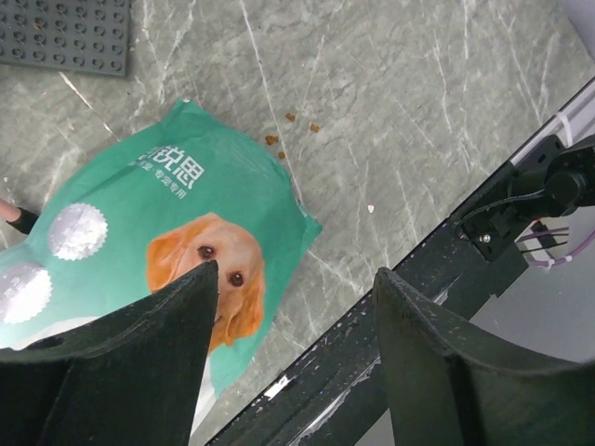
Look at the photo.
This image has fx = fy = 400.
Operator: What depth would a depth sensor at the camera report for pixel column 591, row 253?
a. 548 mm b. 937 mm
Robot: a
Operator: What depth would a depth sensor at the camera report for pixel column 428, row 308?
a. 100 mm b. 30 mm c. 55 mm
Robot: a
Operator: What depth would a depth sensor at the camera report for pixel column 301, row 71?
a. 233 mm b. 457 mm
Robot: b
Operator: What depth would a depth sensor at the camera report for pixel column 563, row 218?
a. 539 mm b. 872 mm
Robot: a
Operator: What depth would a depth sensor at the camera report for pixel column 422, row 45?
a. 830 mm b. 299 mm c. 498 mm
Robot: c
